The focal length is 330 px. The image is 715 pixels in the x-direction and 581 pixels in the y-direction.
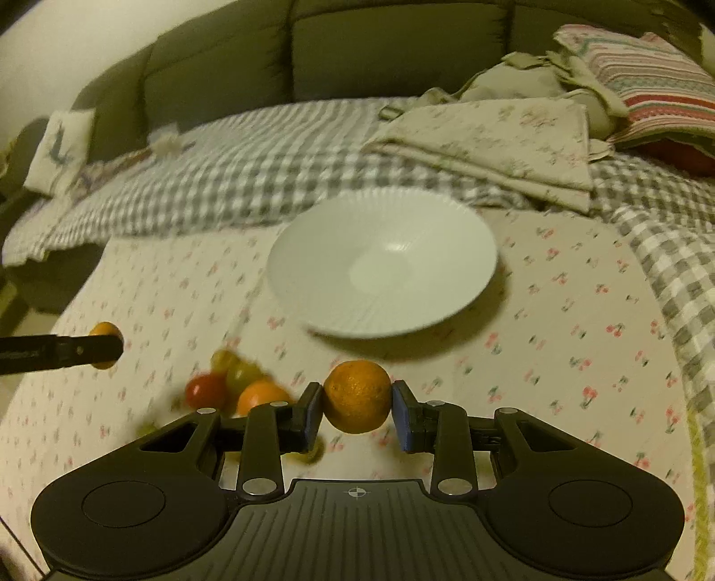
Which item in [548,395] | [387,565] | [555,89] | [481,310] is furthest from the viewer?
[555,89]

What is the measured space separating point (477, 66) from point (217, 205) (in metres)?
0.657

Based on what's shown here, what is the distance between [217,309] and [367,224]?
7.35 inches

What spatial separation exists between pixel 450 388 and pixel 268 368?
14.9 cm

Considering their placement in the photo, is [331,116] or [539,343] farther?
[331,116]

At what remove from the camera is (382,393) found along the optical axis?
5.23 inches

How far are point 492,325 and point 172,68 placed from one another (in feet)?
3.945

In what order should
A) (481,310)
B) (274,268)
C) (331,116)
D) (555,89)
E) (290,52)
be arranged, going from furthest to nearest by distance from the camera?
1. (290,52)
2. (331,116)
3. (555,89)
4. (274,268)
5. (481,310)

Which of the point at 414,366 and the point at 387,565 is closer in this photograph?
the point at 387,565

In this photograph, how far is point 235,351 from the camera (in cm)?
29.0

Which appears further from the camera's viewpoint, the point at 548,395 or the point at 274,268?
the point at 274,268

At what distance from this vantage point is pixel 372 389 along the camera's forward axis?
132 mm

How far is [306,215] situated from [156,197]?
31.5 cm

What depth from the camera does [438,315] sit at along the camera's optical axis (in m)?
0.237

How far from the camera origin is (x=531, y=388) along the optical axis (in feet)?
0.723

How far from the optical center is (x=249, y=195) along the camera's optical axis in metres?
0.423

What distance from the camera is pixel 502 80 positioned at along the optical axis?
481 millimetres

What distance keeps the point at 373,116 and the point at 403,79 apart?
0.211 metres

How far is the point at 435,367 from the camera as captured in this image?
0.250 meters

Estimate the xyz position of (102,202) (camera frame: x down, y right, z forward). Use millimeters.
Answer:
(-229, -546, 527)

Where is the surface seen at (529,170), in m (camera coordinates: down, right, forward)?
(-0.169, 0.208, 0.344)

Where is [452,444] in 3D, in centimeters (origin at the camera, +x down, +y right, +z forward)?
(3.3, 2.2, 7.4)

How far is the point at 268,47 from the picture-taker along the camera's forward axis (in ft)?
2.287
